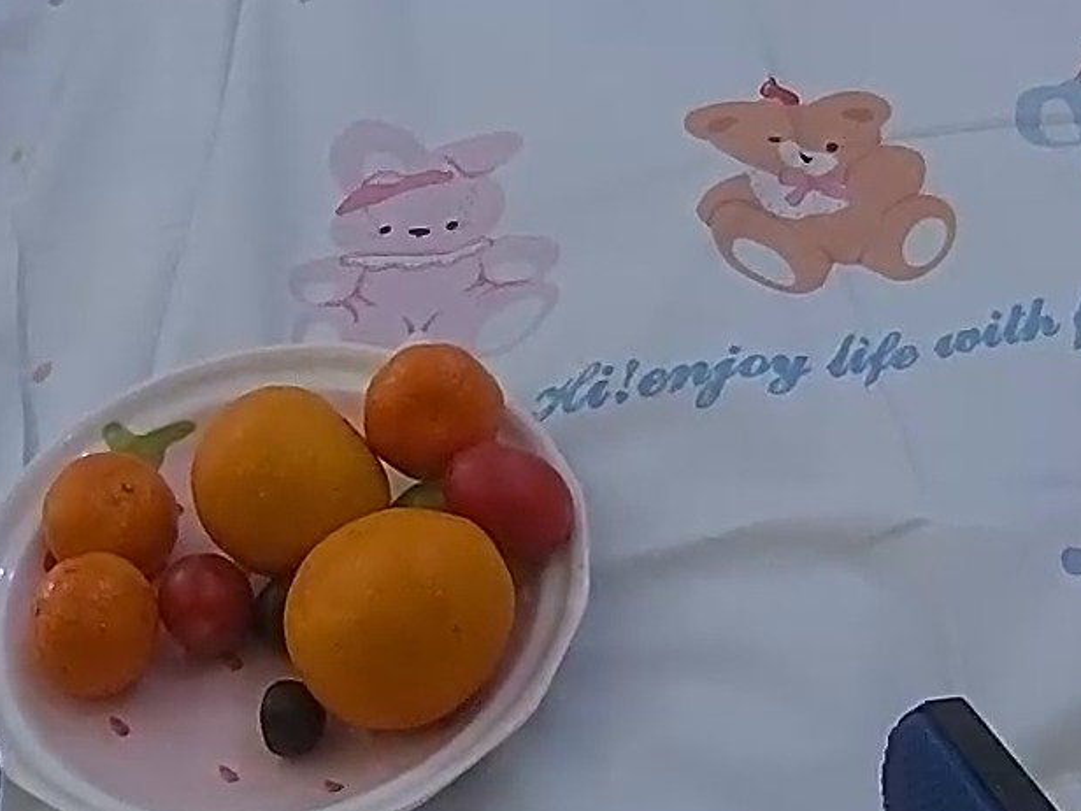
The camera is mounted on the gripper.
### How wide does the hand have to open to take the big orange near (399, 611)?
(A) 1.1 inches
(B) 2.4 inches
(B) 2.4 inches

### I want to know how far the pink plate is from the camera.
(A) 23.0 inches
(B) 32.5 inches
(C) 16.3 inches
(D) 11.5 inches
(D) 11.5 inches

